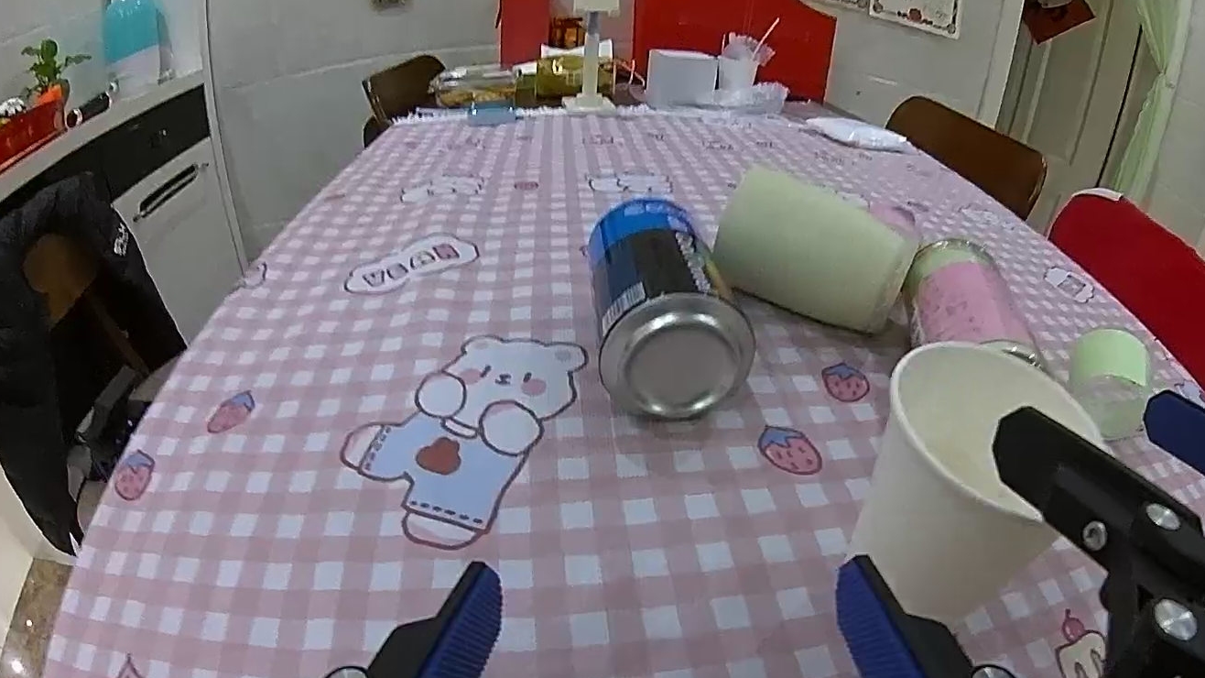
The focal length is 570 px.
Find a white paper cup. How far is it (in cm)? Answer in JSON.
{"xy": [948, 534], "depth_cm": 13.6}
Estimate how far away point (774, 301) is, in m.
0.33
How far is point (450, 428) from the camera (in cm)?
23.9
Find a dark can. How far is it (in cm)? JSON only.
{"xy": [673, 332], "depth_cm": 21.8}
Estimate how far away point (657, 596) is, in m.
0.19
